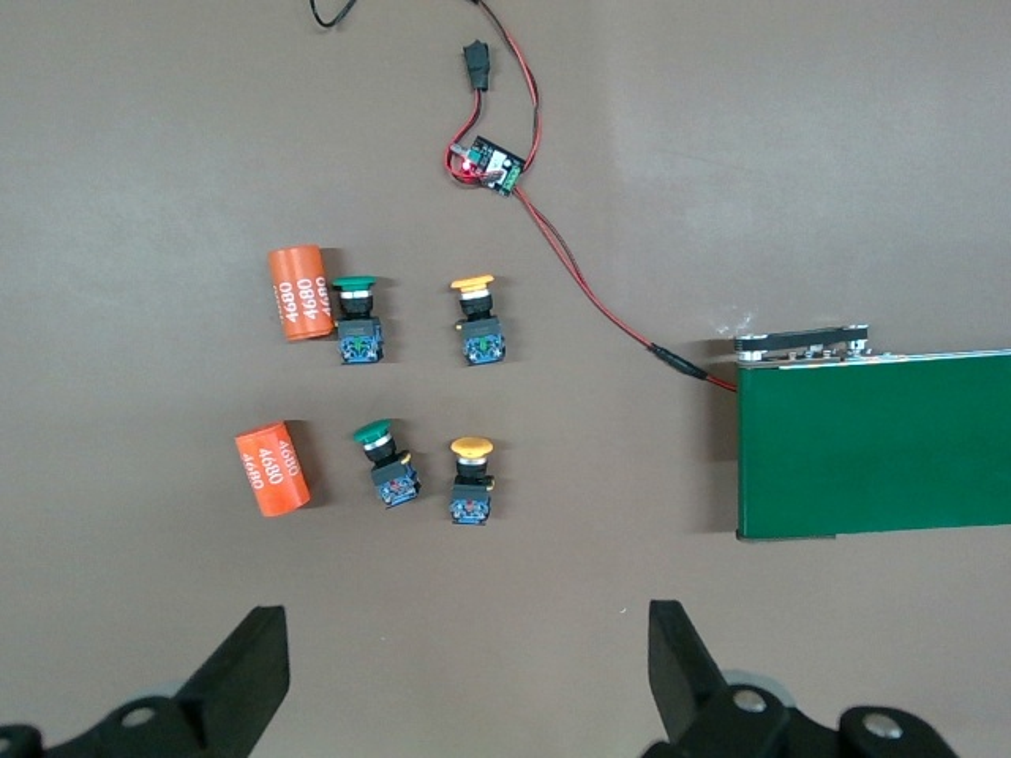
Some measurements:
To slide the orange cylinder seen at (269, 457) away from the yellow-capped button seen at (471, 449), which way do I push it, left or right, from the camera's view?
A: right
B: left
Answer: B
Going left to right through the image, is the orange cylinder seen at (269, 457) the first of the orange cylinder seen at (269, 457) and the yellow-capped button seen at (471, 449) you would count?
A: yes
B: no
Answer: A
